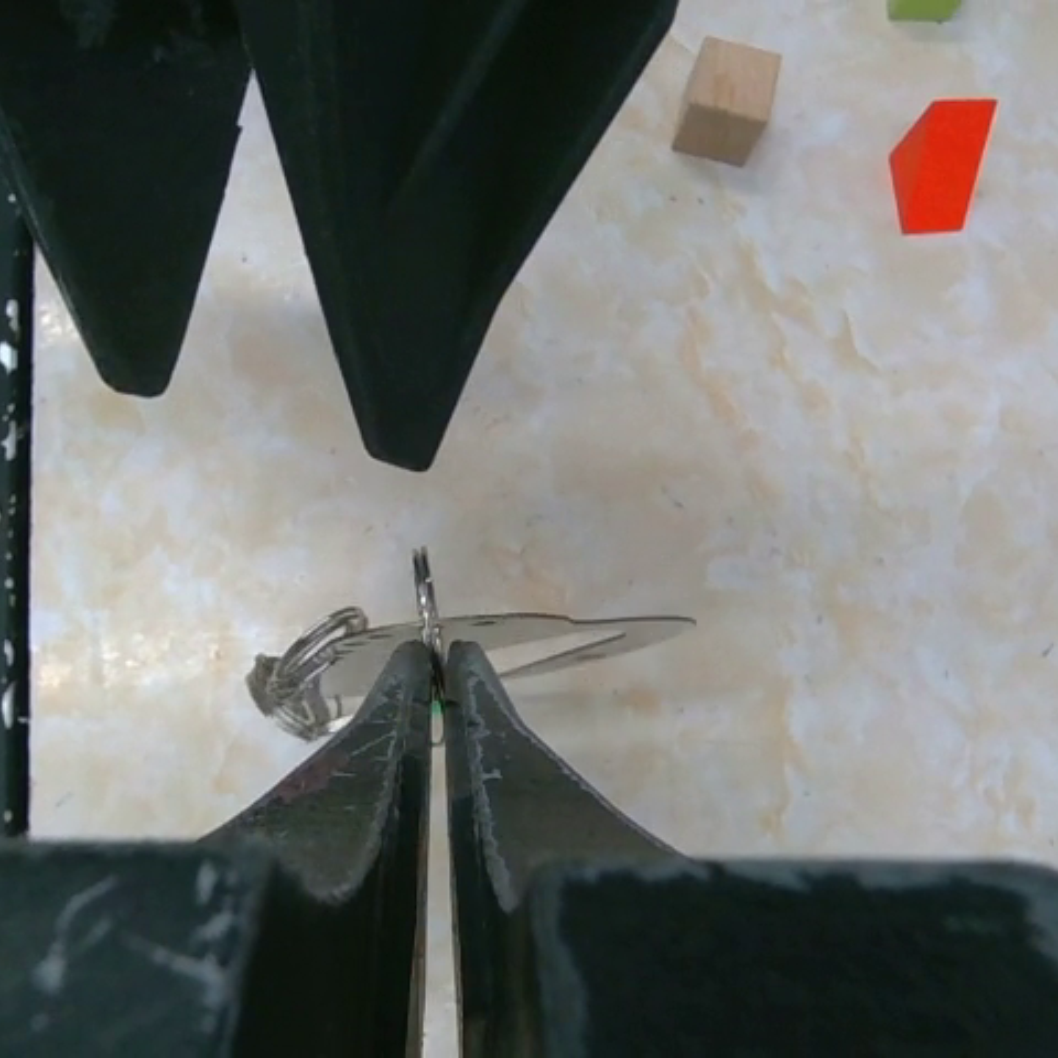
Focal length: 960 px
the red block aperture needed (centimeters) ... 3.2
